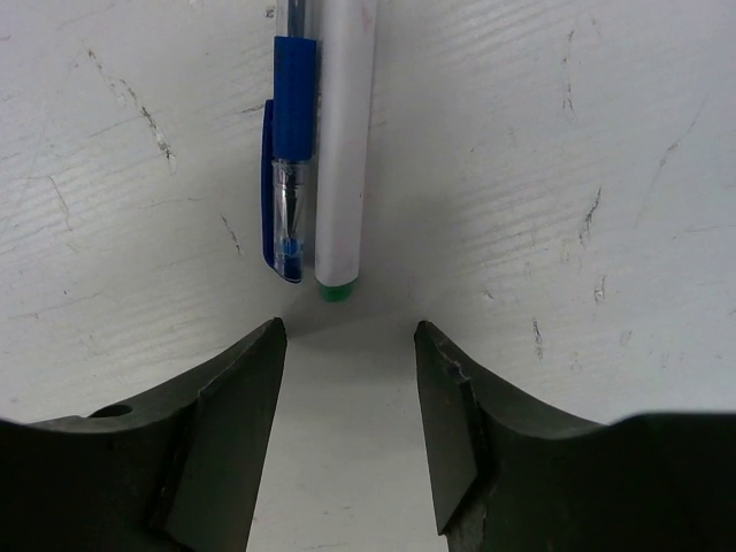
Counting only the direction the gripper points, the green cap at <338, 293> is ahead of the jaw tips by 0.6 centimetres.
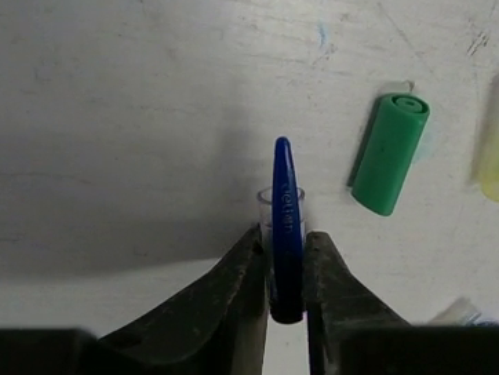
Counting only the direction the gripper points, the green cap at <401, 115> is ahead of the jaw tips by 1.2 centimetres.
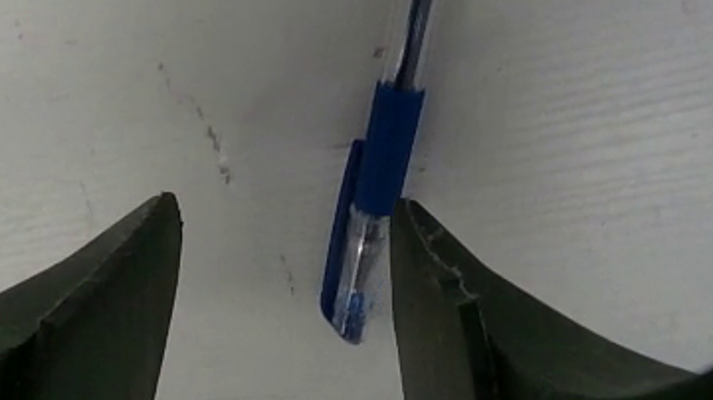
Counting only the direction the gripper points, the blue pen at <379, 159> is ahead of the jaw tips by 2.0 centimetres.
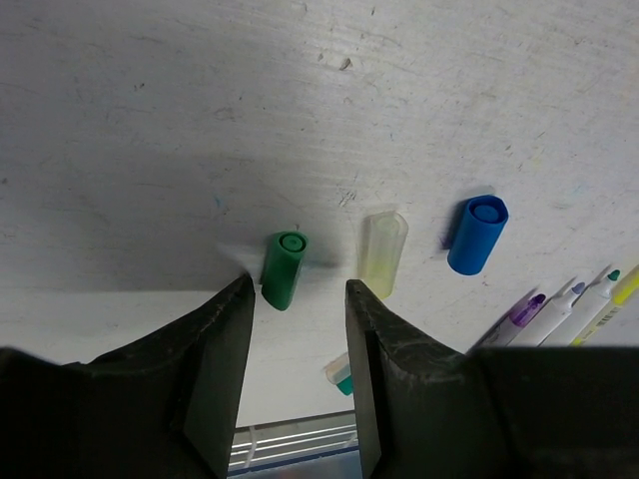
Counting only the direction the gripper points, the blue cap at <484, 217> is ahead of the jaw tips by 1.6 centimetres.
